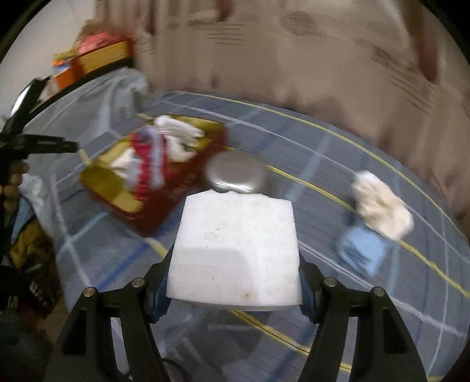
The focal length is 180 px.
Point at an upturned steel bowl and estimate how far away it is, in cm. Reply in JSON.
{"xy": [236, 173], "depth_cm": 23.7}
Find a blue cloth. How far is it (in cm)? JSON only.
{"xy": [361, 253], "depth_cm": 17.1}
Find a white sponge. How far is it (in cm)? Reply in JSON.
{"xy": [235, 250], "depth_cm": 9.4}
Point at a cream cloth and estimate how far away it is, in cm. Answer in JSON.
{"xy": [382, 206], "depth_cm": 18.6}
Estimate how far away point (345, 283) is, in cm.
17.6
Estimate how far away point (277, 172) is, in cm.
30.3
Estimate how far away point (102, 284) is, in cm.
16.0
